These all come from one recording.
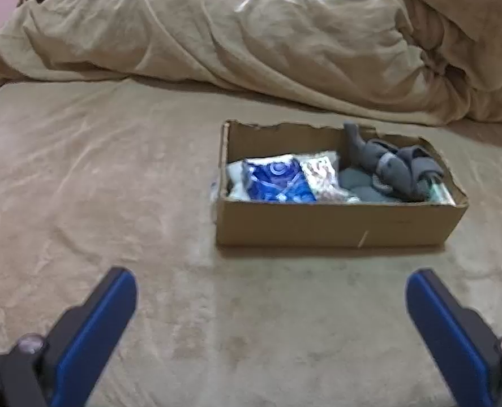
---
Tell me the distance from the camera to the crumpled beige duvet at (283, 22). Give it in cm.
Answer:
around 49.9 cm
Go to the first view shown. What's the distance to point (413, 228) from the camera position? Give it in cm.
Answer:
around 32.5 cm
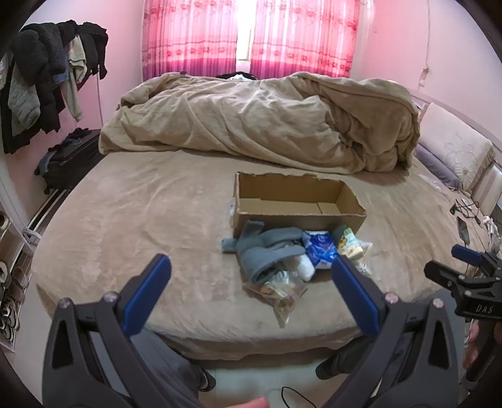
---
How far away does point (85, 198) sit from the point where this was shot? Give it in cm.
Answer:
around 37.2 cm
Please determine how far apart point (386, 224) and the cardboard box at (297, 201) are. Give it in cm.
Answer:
around 26.1 cm
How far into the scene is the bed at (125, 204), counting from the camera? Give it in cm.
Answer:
around 37.8 cm
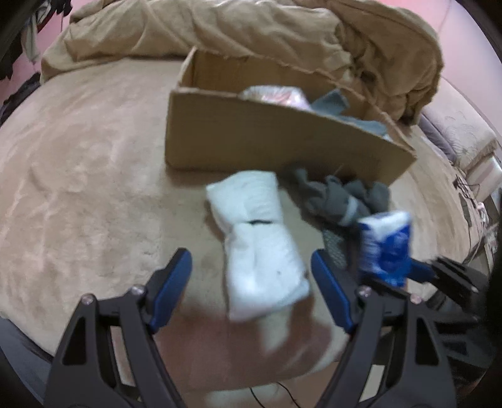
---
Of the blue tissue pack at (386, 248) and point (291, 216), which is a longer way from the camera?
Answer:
point (291, 216)
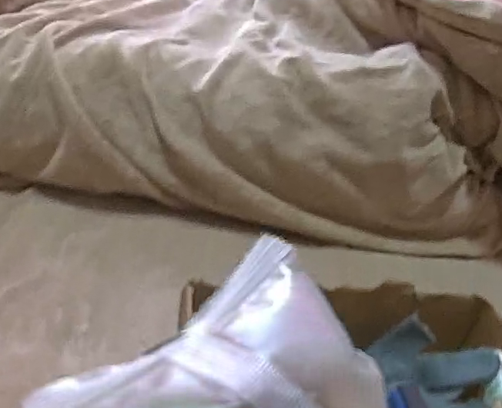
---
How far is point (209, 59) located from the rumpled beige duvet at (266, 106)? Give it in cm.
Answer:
around 10.0 cm
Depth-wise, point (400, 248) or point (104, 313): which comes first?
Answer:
point (104, 313)
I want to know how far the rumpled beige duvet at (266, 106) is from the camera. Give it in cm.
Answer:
around 50.3 cm
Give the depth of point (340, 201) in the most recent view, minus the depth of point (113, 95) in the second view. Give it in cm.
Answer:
-105.5 cm
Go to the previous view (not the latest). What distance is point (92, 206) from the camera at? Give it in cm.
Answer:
around 10.7 cm
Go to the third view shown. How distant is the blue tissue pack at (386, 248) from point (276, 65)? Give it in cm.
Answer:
around 21.0 cm
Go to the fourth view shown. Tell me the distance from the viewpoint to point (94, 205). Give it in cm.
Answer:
around 52.6 cm
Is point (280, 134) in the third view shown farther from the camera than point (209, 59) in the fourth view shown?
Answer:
nope
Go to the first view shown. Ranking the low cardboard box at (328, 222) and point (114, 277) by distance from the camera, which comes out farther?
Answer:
the low cardboard box at (328, 222)
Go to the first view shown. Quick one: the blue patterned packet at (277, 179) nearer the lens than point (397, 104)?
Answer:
yep
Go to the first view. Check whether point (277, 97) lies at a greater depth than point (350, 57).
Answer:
yep
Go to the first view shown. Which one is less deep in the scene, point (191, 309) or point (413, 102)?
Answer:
point (191, 309)
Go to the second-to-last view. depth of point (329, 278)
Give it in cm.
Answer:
around 8.7 cm
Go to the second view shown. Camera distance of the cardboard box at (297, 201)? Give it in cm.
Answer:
around 43.7 cm
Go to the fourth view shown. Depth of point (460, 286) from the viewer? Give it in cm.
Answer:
around 50.0 cm
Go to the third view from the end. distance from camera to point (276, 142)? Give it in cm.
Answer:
around 54.3 cm
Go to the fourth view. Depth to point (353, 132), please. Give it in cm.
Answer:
around 49.4 cm
